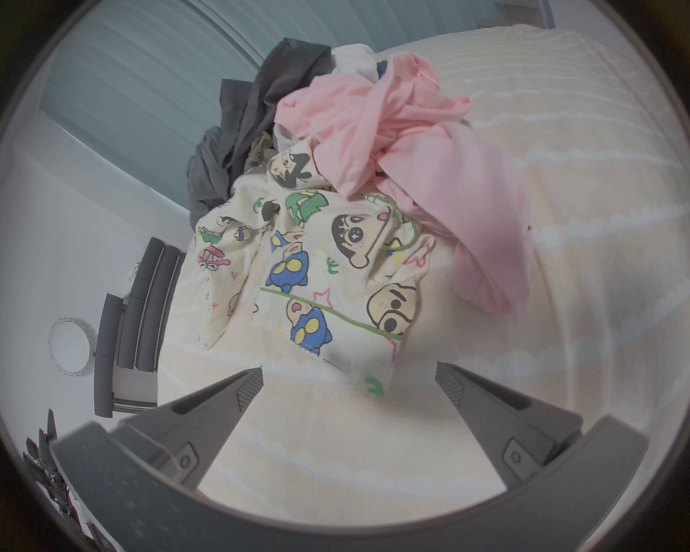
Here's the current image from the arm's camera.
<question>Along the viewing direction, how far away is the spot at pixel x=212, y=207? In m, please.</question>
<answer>roughly 0.236 metres</answer>
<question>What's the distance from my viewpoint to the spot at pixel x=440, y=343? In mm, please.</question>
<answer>roughly 104 millimetres</answer>
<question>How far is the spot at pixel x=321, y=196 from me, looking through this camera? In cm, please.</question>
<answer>roughly 15.4 centimetres</answer>
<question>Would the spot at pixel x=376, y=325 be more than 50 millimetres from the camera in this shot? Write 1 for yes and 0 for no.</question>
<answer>1</answer>
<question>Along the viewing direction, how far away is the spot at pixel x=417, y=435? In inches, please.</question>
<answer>roughly 3.4 inches</answer>
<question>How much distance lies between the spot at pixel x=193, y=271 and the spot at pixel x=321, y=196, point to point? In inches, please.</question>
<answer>roughly 17.4 inches</answer>
